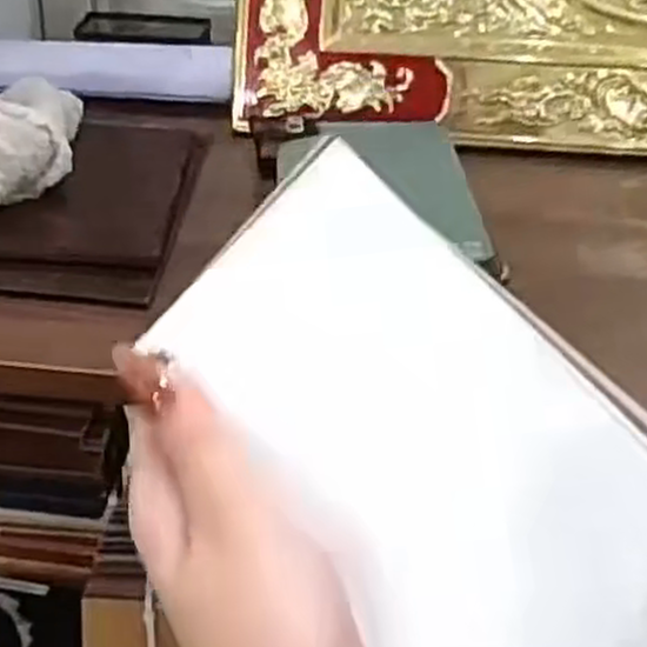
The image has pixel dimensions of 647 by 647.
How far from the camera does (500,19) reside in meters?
0.56

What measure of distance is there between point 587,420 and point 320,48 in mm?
378

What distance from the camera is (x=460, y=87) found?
0.57m

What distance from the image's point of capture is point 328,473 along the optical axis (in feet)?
0.84

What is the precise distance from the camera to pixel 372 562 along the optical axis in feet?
0.83

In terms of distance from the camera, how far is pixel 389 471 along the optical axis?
0.26 m

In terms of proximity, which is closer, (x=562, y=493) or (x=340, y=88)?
(x=562, y=493)

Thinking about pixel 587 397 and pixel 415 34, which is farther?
pixel 415 34

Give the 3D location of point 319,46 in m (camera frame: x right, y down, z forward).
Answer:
(-0.003, -0.171, 0.562)

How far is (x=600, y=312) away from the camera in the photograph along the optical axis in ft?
1.46

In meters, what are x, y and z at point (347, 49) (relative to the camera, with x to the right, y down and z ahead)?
(0.014, -0.168, 0.563)

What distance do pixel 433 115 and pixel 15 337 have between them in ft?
0.94

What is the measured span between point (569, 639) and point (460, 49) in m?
0.41

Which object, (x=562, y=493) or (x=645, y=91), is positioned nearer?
(x=562, y=493)

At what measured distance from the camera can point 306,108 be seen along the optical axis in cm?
56.9

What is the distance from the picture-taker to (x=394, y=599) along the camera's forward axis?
0.25m

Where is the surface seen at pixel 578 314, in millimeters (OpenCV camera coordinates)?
(118, -4, 440)

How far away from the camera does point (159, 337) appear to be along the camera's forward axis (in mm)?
256

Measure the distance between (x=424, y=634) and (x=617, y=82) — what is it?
41.6 cm

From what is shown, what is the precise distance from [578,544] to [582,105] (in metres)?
0.38

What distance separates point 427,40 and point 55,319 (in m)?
0.28
